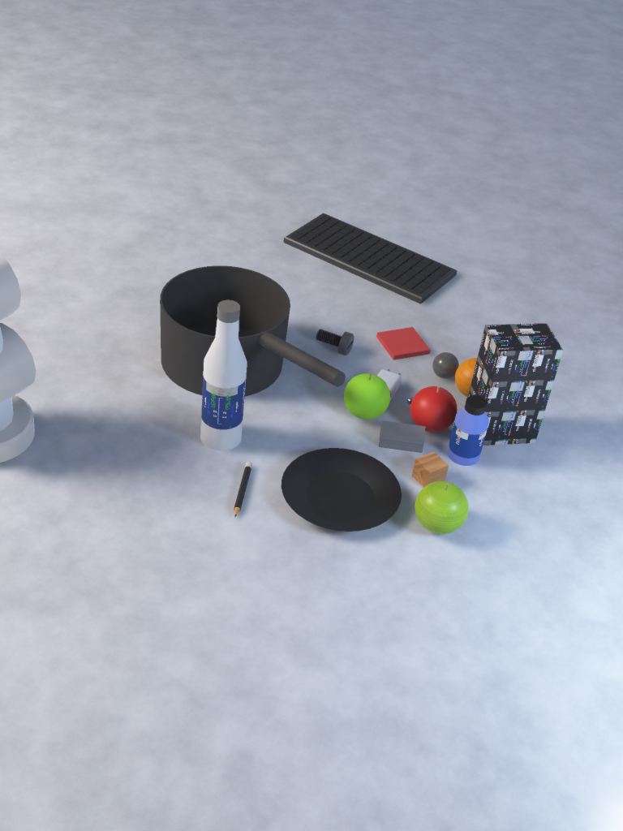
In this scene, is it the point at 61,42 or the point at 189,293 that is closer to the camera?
the point at 189,293

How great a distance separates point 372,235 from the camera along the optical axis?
207.9cm

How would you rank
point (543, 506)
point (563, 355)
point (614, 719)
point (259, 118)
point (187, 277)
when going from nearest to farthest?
point (614, 719)
point (543, 506)
point (187, 277)
point (563, 355)
point (259, 118)

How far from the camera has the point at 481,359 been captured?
160.7 cm

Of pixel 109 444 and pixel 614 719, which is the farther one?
pixel 109 444

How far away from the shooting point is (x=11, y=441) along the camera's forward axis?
1.51 m

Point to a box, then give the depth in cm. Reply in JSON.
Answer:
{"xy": [515, 380], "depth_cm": 157.6}

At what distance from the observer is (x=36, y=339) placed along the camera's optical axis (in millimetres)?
1745

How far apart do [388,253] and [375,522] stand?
27.95 inches

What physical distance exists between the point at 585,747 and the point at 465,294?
36.97 inches

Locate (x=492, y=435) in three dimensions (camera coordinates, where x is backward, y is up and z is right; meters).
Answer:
(-1.640, -0.030, 0.272)

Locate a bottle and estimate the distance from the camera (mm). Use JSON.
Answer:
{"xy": [469, 432], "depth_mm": 1571}

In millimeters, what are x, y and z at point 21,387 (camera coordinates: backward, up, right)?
(-1500, 38, -398)

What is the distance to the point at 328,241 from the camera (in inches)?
80.32

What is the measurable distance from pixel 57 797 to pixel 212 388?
0.59 metres

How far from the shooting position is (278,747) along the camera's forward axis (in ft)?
3.98

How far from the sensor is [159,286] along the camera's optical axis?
74.68 inches

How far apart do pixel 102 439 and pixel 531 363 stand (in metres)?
0.63

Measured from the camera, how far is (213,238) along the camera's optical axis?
2041 millimetres
